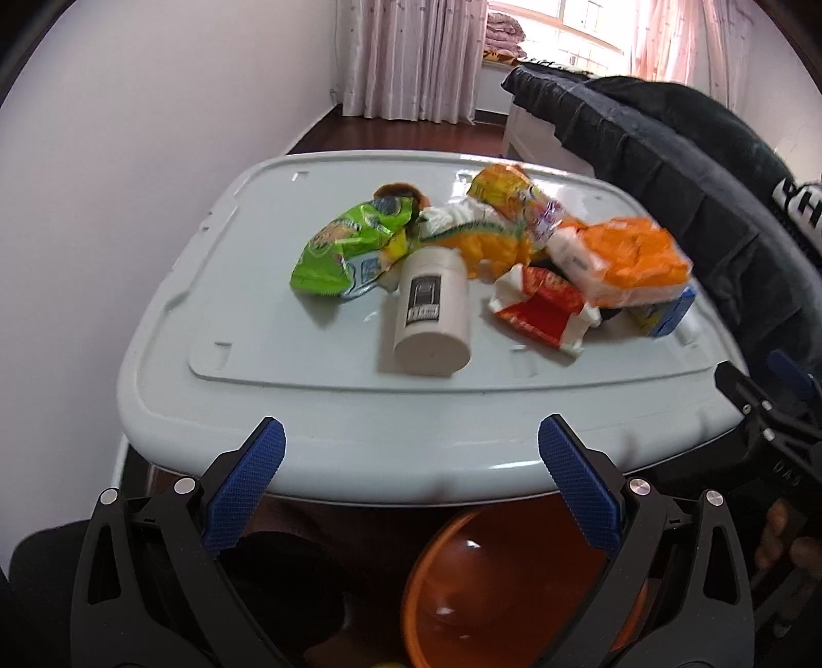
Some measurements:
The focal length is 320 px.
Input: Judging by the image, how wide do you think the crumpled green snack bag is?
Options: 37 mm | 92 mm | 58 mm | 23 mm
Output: 58 mm
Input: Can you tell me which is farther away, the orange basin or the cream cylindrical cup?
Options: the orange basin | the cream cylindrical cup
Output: the orange basin
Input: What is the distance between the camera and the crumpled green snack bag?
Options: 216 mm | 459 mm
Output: 216 mm
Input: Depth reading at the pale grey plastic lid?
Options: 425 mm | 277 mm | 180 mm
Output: 180 mm
